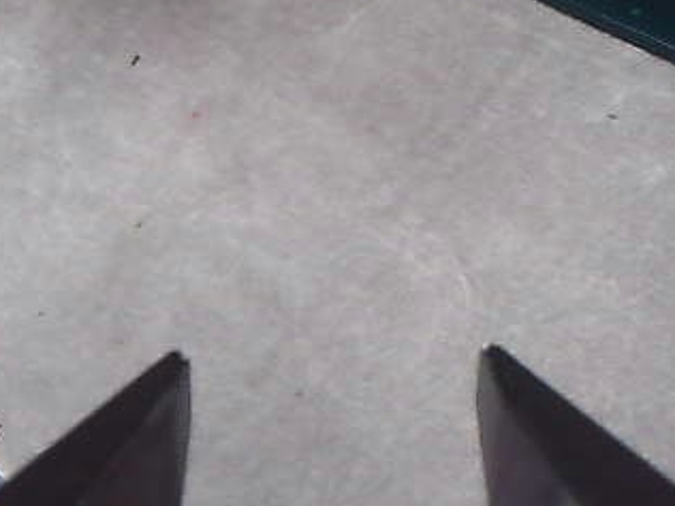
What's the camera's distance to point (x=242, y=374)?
The depth is 33.6 centimetres.
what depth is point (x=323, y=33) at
About 37.8 centimetres.
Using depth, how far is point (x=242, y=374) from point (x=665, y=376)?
My estimate is 13.7 centimetres.
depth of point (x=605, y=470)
About 9.2 centimetres from the camera.
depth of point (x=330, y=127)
The depth is 36.1 centimetres.
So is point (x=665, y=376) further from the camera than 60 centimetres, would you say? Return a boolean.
false
